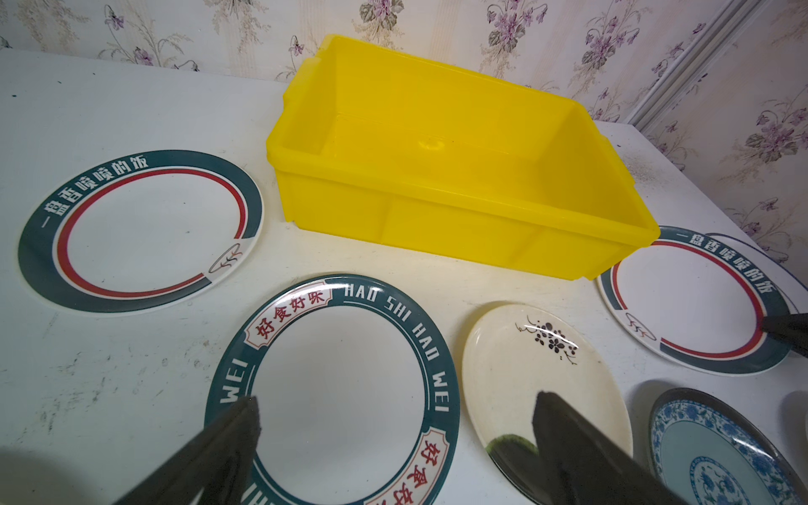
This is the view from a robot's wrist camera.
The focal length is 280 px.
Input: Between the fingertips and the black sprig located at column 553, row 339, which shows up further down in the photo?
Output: The fingertips are further down in the photo.
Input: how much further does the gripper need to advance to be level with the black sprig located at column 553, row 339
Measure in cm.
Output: Roughly 15.4cm.
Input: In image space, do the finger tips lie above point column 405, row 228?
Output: No.
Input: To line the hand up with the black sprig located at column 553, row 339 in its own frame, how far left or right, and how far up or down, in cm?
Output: Move 15.9cm right and 11.7cm down.
